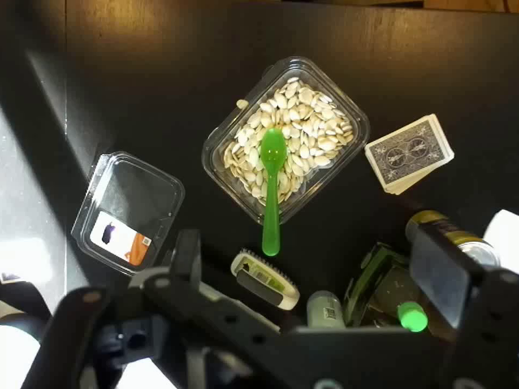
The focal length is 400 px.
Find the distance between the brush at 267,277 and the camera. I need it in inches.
21.7in
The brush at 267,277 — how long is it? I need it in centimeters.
10.3cm
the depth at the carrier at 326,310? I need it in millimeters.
507mm
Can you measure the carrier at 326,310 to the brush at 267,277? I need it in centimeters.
9.1cm
